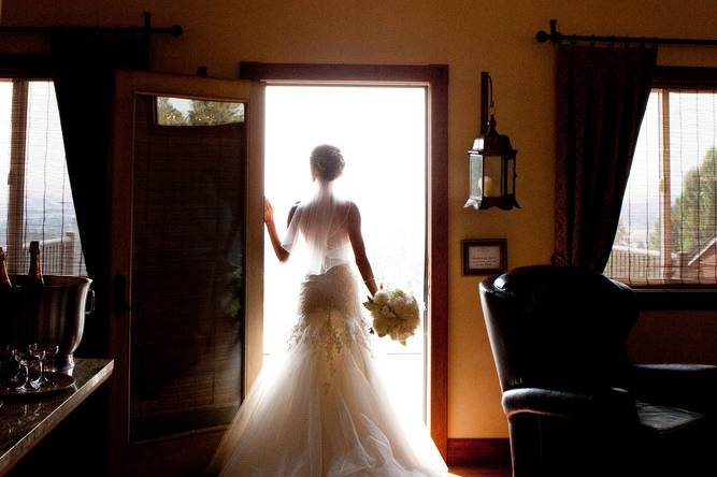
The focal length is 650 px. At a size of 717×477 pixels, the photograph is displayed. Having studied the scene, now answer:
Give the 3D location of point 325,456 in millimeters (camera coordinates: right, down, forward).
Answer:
(-163, 1067, 3191)

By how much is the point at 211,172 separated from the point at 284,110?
9.70 ft

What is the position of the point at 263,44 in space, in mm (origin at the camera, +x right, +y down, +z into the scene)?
(-550, -1127, 3783)

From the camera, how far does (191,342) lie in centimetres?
367

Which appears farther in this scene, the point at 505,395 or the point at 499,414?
the point at 499,414

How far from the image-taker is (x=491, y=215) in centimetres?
388

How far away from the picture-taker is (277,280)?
7.19 metres

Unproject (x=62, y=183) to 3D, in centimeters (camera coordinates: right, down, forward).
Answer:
(-168, -31, 371)

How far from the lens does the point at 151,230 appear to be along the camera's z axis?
3553 millimetres

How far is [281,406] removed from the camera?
3.38m

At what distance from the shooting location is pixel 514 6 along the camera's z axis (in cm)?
386

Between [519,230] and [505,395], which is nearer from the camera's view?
[505,395]

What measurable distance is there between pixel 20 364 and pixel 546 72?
3.23 m

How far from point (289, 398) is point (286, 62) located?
189cm

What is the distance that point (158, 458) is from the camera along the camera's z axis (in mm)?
3533

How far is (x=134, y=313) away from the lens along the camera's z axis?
354cm

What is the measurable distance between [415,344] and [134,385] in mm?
3531

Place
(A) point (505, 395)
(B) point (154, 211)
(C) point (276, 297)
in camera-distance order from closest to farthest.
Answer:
(A) point (505, 395) → (B) point (154, 211) → (C) point (276, 297)

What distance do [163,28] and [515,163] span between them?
2159 millimetres

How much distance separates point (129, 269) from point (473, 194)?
1913 mm

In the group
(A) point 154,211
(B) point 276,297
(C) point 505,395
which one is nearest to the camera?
(C) point 505,395

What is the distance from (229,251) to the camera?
3.71m

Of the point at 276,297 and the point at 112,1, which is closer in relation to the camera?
the point at 112,1
